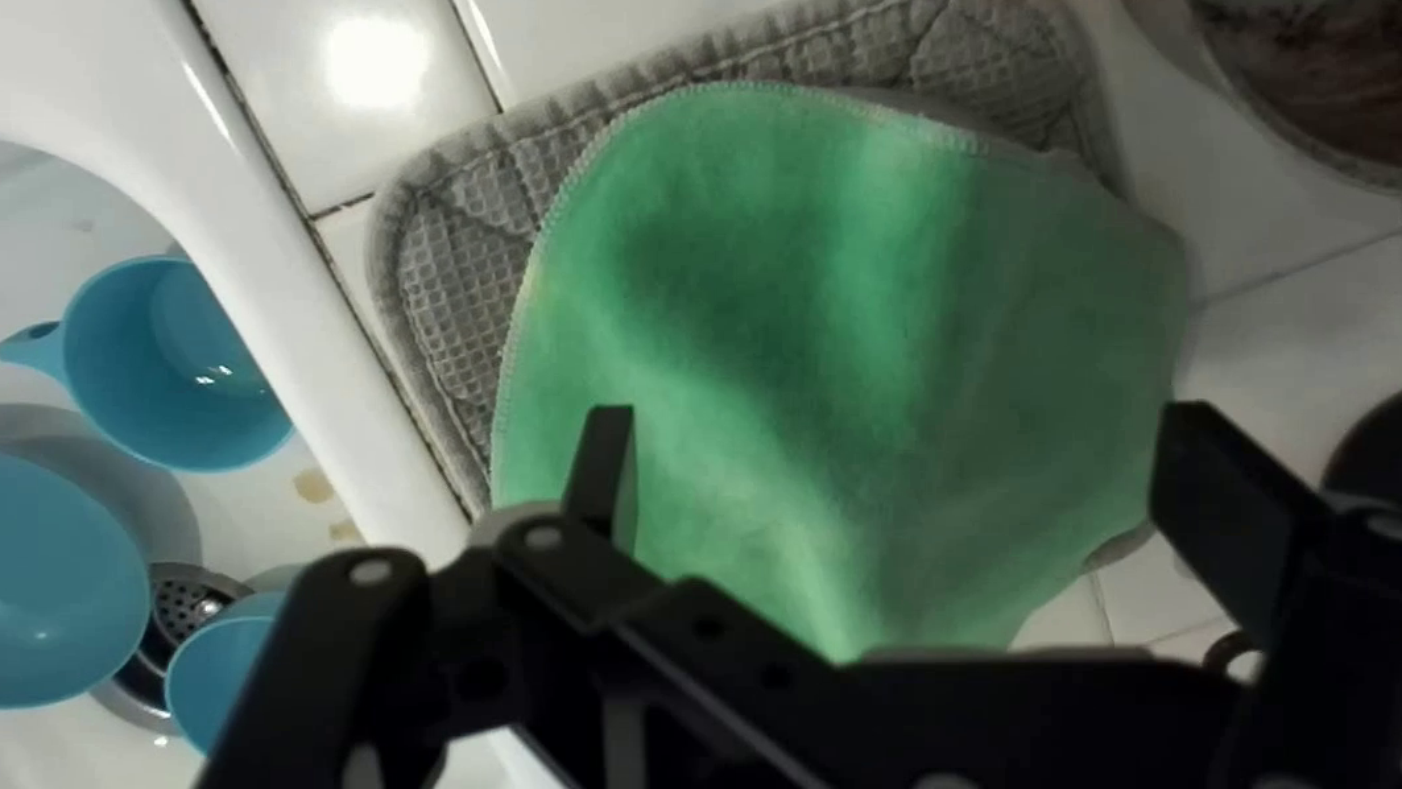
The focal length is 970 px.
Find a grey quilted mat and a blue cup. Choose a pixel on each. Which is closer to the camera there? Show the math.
Grey quilted mat: at (463, 268), depth ≈ 24.0 cm
Blue cup: at (180, 368), depth ≈ 41.9 cm
Compare the depths: 24.0 < 41.9
Closer: grey quilted mat
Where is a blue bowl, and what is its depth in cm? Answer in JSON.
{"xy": [3, 578], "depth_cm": 45.7}
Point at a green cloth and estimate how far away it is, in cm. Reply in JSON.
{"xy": [727, 368], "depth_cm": 21.0}
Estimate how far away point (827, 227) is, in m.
0.207
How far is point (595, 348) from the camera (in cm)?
21.8
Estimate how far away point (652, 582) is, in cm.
10.1
